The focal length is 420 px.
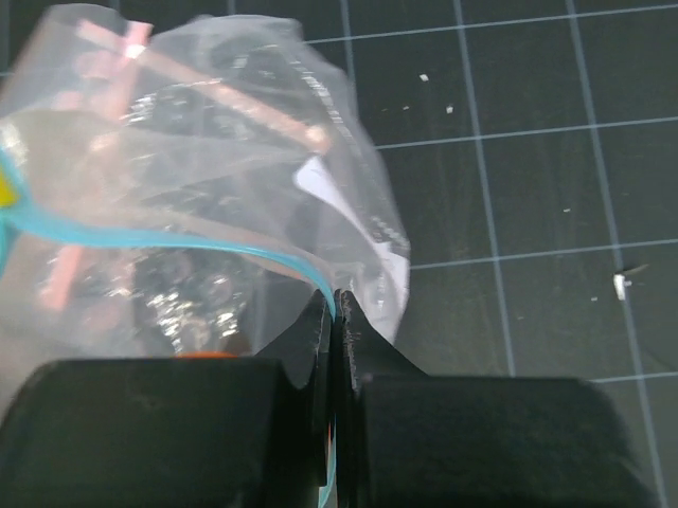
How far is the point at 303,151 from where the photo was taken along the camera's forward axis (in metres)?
0.363

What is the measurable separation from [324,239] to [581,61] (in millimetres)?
283

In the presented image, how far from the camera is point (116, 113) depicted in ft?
1.188

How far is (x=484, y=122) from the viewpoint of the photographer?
364 millimetres

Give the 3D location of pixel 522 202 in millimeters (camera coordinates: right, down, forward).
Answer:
(156, -44, 355)

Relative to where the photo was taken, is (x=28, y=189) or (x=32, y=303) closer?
(x=32, y=303)

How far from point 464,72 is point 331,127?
131 mm

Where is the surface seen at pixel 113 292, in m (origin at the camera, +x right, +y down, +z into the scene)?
(-0.185, 0.032, 0.336)

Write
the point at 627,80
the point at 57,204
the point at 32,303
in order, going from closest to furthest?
the point at 32,303 → the point at 57,204 → the point at 627,80

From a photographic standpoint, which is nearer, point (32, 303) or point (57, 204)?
point (32, 303)

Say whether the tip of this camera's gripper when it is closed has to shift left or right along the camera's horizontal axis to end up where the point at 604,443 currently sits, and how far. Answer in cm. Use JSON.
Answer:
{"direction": "right", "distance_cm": 2.3}

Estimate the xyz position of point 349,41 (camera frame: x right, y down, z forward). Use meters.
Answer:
(0.007, -0.192, 0.375)

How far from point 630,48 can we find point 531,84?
9.9cm

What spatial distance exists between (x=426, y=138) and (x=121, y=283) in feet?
0.936

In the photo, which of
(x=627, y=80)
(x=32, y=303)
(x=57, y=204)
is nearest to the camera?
(x=32, y=303)

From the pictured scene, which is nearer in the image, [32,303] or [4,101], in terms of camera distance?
[32,303]

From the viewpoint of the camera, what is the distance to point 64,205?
346 millimetres

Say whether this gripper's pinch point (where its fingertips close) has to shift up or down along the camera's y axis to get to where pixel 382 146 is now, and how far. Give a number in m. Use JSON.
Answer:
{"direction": "up", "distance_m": 0.111}

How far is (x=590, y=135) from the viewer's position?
1.189 ft

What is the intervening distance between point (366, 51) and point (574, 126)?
197 mm

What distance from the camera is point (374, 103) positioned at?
1.203ft

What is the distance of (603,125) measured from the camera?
0.364 metres

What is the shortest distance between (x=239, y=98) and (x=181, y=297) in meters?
0.180

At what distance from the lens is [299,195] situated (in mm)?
357

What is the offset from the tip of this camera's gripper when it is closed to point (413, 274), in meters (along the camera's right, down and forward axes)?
(0.063, 0.000, 0.197)

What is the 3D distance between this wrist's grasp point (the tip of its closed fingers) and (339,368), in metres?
0.070

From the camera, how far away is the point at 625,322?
341 mm
